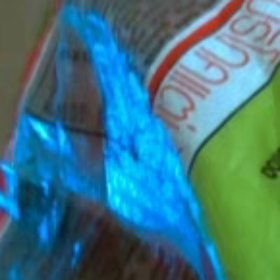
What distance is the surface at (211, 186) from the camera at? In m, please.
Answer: 0.079
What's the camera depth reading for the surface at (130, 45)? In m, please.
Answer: 0.095
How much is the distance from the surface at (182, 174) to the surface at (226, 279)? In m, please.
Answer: 0.016
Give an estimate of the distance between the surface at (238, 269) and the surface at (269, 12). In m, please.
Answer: 0.037
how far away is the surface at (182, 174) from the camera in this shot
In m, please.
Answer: 0.083
